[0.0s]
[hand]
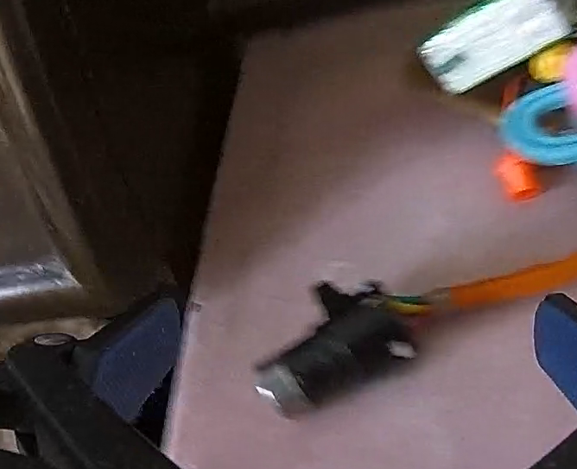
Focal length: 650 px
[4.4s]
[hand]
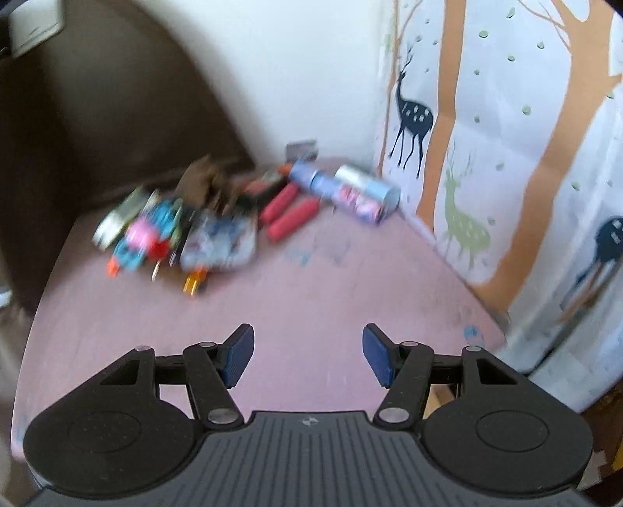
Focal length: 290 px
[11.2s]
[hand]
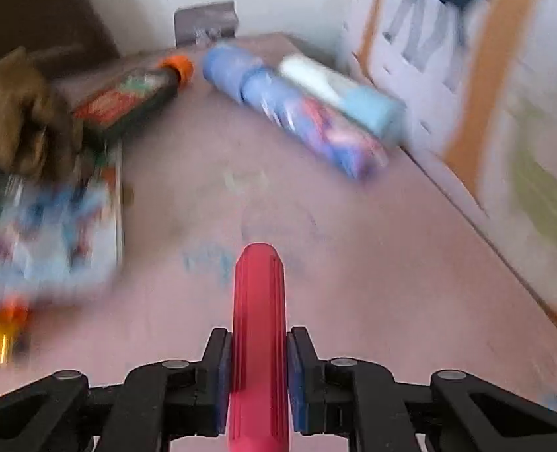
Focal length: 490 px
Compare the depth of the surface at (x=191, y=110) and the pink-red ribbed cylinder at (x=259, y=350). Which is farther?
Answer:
the surface at (x=191, y=110)
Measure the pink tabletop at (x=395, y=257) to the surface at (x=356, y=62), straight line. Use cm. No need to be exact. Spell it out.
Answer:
eighteen centimetres
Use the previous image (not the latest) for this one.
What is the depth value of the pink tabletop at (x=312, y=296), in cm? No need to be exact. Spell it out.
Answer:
twenty-five centimetres
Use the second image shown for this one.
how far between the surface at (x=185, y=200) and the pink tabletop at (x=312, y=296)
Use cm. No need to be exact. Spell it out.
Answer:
eighteen centimetres
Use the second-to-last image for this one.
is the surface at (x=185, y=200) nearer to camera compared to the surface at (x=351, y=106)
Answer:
yes
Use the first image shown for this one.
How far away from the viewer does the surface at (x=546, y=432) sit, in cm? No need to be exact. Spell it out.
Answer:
sixteen centimetres
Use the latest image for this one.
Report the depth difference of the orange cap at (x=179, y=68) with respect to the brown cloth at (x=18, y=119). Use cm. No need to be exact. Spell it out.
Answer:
thirteen centimetres
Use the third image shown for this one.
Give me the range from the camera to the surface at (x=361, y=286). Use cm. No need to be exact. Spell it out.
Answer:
twenty-three centimetres
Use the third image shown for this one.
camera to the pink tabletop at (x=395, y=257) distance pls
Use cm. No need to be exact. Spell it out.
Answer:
twenty-five centimetres
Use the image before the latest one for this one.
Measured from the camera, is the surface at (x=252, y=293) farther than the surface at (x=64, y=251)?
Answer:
no
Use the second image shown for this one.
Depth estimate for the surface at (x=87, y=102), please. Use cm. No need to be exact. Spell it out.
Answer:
twenty-seven centimetres
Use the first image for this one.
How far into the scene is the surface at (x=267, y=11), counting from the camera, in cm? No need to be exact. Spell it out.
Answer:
thirty-four centimetres
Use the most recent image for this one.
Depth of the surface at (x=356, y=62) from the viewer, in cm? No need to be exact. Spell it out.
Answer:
thirty-six centimetres
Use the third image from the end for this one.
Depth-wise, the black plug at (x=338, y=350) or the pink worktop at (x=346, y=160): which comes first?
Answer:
the black plug
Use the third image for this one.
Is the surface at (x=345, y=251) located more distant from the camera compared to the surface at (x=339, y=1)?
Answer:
no
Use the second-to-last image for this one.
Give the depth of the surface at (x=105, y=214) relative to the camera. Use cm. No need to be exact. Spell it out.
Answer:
thirty-seven centimetres
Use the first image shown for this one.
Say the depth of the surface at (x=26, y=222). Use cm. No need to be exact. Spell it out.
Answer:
twenty-one centimetres
